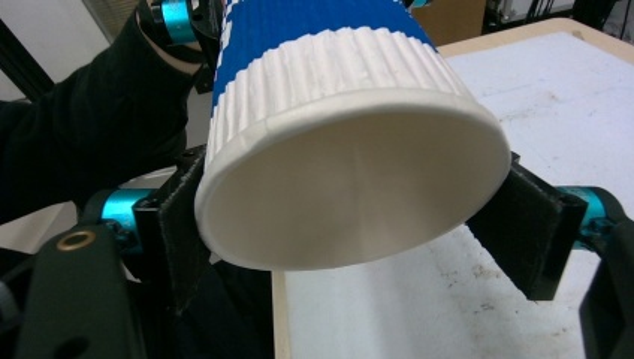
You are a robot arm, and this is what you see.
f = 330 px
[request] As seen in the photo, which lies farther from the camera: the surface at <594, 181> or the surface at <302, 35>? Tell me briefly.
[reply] The surface at <594, 181>, by depth.
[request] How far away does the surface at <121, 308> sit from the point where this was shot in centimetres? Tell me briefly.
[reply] The camera is 5.1 centimeters from the surface at <121, 308>.
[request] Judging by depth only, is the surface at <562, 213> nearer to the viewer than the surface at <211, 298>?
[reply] Yes.
